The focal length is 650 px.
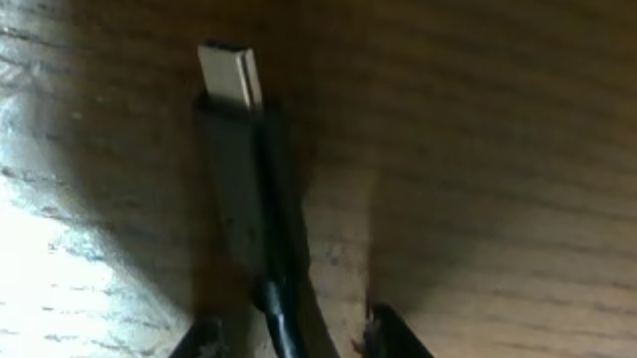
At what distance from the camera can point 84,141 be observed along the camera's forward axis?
7.5 cm

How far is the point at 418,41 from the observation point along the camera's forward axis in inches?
3.05

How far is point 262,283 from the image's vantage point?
8.8 cm

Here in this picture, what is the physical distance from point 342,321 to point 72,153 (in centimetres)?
4.6

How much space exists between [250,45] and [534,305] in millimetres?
62

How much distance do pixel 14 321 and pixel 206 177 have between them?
34mm

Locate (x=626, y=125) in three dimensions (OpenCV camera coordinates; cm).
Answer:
(4.1, -0.7, 9.0)

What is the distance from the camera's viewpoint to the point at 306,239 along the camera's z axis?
88mm

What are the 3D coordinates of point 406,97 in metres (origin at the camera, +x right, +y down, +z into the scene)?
(0.011, -0.010, 0.081)

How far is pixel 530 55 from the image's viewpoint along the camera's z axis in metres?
0.082

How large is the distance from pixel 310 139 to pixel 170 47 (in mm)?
21

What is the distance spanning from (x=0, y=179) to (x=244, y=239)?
3.1cm

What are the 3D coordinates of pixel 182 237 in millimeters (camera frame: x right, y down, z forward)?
(-18, 8, 85)

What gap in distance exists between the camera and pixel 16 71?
69 millimetres

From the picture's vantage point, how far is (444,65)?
0.080 metres

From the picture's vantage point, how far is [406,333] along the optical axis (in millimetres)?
87

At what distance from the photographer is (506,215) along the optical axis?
94mm

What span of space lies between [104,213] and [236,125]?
2.1 cm
